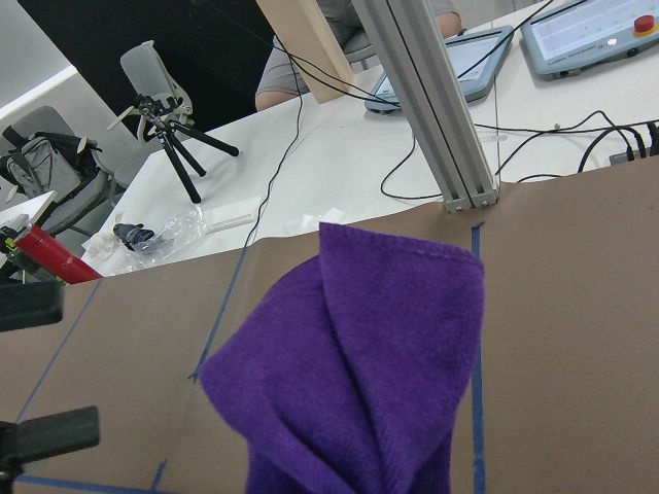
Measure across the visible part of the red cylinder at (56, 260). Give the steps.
Actual size ≈ 5.8 cm
Edge pixels: (50, 270), (65, 249)
Size in the image = √((65 - 50)² + (270 - 249)²) = 26 px
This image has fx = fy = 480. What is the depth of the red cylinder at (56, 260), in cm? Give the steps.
Distance from the camera = focal length × actual size / size in the image = 480 × 5.8 / 26 = 107.1 cm
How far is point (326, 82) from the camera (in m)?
1.231
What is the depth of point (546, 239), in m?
0.544
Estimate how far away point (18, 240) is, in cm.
107.3
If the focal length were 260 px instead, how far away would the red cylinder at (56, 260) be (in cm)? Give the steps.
Distance from the camera = focal length × actual size / size in the image = 260 × 5.8 / 26 = 58.0 cm
